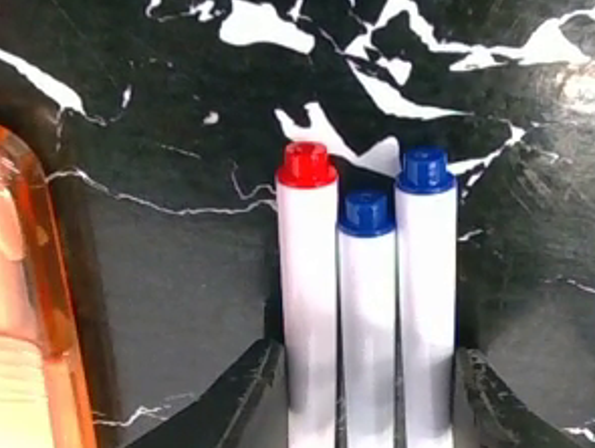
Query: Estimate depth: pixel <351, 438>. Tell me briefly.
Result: The range from the camera to pixel <351, 438> is 150 mm.
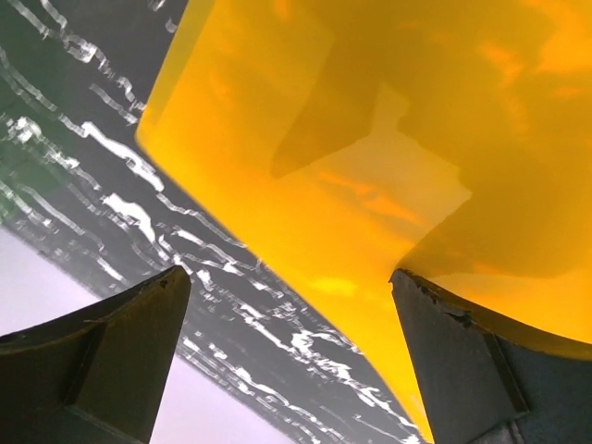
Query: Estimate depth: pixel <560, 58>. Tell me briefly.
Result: The range from the camera to pixel <560, 58> is 79 mm.
